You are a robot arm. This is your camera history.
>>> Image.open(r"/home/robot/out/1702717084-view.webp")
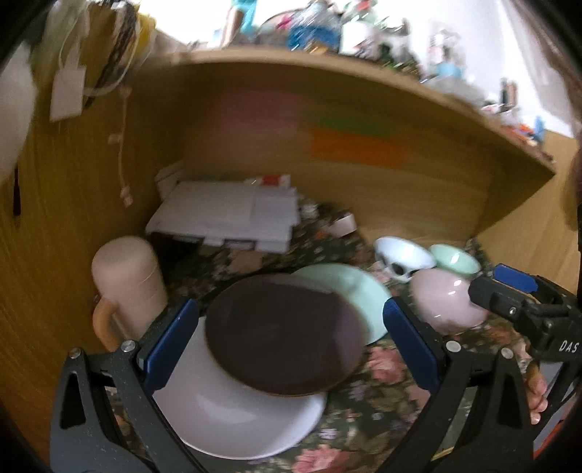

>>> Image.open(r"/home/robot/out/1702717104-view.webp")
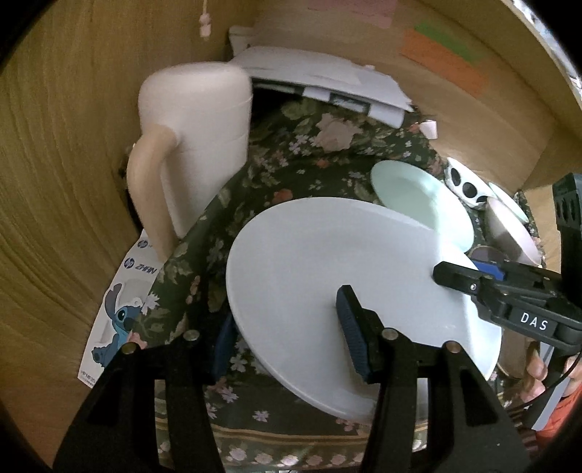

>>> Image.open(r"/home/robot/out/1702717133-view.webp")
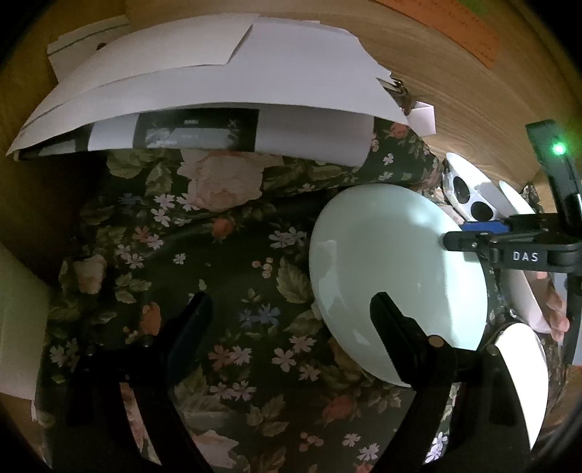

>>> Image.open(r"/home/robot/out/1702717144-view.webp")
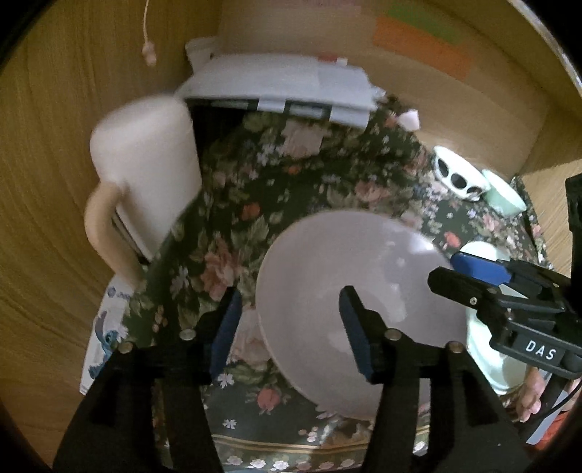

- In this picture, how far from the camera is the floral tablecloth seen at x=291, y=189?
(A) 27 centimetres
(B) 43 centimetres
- A
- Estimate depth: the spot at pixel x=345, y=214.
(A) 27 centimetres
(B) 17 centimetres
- B
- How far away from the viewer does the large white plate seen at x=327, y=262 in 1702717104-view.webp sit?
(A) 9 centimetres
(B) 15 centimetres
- B
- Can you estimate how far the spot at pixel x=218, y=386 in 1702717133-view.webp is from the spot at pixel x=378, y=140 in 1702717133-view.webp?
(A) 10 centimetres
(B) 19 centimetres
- B
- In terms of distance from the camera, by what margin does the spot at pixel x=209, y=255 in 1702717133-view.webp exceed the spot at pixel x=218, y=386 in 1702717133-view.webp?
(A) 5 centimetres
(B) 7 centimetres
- A
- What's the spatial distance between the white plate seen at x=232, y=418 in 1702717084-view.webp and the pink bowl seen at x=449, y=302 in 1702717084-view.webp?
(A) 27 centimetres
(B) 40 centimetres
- B
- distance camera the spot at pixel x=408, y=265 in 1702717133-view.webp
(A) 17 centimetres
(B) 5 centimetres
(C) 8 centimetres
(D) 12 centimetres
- A
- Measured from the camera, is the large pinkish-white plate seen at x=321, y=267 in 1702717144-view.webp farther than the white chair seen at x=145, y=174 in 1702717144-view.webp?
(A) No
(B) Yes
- B
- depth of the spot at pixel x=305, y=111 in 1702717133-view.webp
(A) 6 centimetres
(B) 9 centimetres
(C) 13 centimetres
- A
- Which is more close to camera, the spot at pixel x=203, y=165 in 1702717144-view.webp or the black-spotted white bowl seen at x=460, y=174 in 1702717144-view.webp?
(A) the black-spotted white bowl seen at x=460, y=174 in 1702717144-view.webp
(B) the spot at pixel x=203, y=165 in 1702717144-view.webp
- B
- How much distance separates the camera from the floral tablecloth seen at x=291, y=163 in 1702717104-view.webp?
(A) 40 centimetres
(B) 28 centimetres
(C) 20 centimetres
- B
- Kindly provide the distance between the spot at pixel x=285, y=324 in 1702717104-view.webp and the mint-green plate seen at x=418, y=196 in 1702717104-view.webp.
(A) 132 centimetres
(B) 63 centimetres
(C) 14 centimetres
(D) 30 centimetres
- D
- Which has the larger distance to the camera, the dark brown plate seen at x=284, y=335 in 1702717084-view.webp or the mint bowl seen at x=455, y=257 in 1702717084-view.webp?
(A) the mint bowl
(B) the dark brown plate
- A
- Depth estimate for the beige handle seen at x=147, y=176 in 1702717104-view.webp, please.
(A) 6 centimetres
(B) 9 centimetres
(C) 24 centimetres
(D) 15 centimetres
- B
